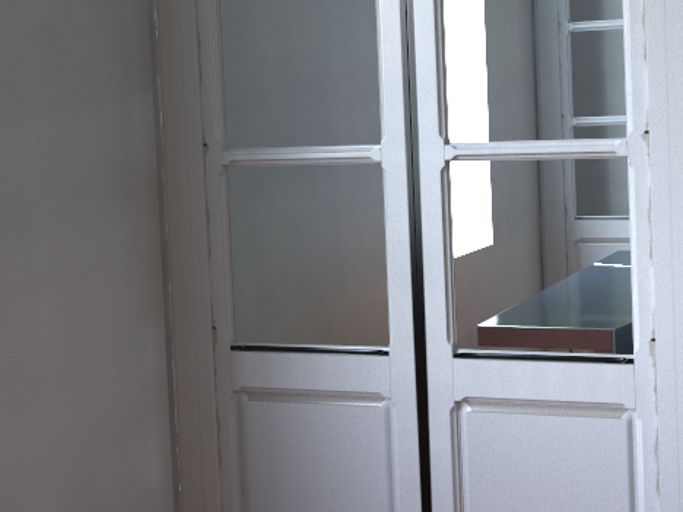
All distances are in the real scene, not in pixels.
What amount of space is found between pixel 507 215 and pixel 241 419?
82 centimetres

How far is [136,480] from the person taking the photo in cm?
302

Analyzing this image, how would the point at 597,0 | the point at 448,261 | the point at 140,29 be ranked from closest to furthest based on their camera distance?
the point at 597,0, the point at 448,261, the point at 140,29

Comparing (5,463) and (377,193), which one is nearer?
(5,463)

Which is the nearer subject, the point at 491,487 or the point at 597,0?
the point at 597,0

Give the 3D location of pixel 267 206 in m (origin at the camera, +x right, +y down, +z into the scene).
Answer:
(-0.17, -0.11, 2.98)

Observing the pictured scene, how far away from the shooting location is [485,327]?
2792 millimetres

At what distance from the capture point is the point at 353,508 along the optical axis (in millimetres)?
2977

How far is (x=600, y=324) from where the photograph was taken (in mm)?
2682

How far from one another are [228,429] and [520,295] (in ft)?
2.59

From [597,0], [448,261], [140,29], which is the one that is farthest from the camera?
[140,29]

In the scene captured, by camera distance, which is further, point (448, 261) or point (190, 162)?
point (190, 162)

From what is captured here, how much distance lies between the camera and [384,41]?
2.79 meters

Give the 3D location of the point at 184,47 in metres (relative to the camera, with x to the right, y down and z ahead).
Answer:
(-0.36, -0.48, 2.99)

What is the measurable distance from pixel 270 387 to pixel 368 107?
2.26 feet

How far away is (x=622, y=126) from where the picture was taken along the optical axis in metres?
2.61

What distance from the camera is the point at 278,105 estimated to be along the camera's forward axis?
2.94 metres

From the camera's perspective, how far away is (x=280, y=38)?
292 centimetres

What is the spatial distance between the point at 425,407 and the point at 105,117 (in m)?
0.95

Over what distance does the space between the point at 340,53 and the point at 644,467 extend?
111cm

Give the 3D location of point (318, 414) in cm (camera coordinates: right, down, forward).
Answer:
(-5, 36, 299)

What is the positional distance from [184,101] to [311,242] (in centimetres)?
45

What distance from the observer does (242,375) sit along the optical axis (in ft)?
9.99
